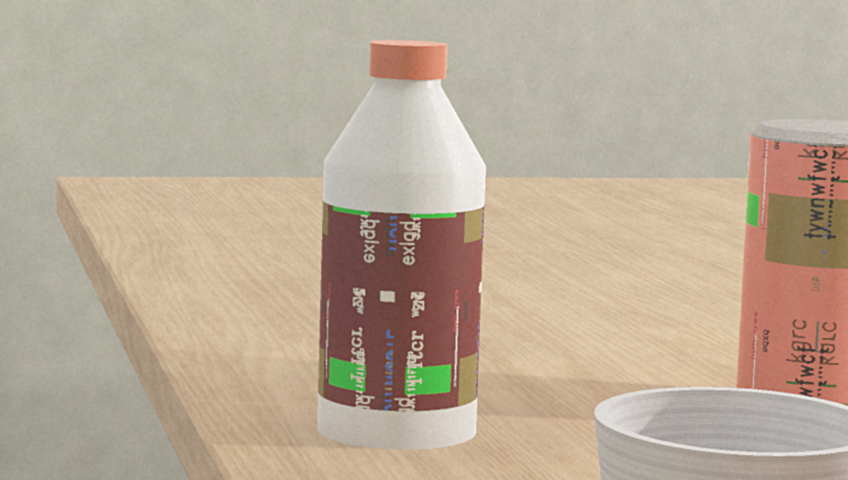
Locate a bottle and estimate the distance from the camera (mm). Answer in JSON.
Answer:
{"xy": [401, 262], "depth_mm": 808}

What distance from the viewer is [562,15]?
392.7 cm

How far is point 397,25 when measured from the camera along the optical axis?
12.216 ft

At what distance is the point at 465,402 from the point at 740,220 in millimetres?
683

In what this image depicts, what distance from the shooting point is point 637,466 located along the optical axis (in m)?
0.523

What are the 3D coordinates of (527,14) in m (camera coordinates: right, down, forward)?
(0.189, -0.411, 3.881)

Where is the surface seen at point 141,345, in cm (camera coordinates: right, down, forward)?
(-13.8, 5.2, 104.0)

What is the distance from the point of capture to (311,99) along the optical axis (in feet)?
11.960

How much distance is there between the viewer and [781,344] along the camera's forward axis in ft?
2.860

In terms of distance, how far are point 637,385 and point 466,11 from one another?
2.897 meters

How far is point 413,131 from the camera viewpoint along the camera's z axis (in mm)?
809

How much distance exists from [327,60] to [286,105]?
11.0 centimetres

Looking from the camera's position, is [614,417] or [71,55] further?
[71,55]

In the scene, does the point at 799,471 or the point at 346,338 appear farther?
the point at 346,338

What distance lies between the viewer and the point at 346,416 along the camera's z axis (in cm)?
82.4

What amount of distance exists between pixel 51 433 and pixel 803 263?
2.719 m

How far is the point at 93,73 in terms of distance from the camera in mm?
3406

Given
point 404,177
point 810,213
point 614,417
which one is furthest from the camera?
point 810,213
